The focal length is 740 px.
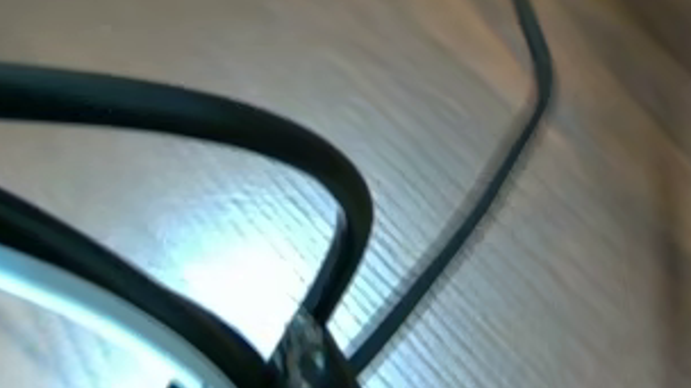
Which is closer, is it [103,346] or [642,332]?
[642,332]

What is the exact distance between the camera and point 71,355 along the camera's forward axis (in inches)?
10.51

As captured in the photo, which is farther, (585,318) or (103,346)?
(103,346)

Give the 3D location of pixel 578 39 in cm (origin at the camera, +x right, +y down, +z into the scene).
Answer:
(6.3, -4.3, 20.8)

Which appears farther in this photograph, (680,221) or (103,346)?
(103,346)

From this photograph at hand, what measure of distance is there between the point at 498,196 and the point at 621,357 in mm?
51

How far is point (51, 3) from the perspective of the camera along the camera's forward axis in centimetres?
27.0

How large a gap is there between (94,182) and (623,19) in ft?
0.594

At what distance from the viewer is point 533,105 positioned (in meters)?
0.212

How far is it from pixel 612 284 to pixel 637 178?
0.094 ft

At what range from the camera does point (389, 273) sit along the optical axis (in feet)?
0.742

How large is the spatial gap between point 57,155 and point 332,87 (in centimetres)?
11.3

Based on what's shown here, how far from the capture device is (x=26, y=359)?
274 mm

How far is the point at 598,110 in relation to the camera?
206mm

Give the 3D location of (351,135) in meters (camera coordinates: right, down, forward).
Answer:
(0.001, -0.019, 0.229)

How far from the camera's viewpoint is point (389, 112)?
0.225 metres

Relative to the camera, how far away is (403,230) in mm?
224

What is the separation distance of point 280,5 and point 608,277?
0.414 feet

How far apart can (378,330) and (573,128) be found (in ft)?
0.264

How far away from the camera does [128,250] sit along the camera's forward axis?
0.258 meters

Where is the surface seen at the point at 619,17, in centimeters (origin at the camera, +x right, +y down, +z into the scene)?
(7.2, -4.8, 20.4)
